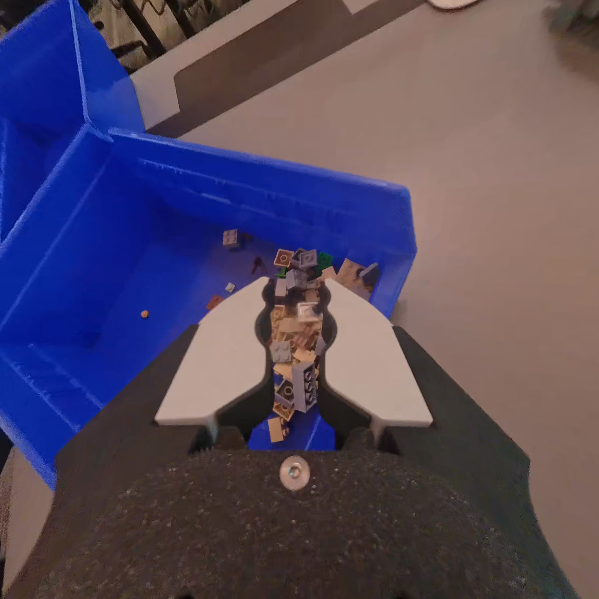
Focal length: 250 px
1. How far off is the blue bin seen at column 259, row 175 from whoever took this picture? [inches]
6.5 in
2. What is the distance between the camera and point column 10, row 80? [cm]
36.3 cm
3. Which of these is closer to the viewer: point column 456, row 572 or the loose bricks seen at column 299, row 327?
point column 456, row 572
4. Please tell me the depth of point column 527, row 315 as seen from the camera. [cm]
18.1 cm
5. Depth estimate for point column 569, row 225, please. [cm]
18.8 cm
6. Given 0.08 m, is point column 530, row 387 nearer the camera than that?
no
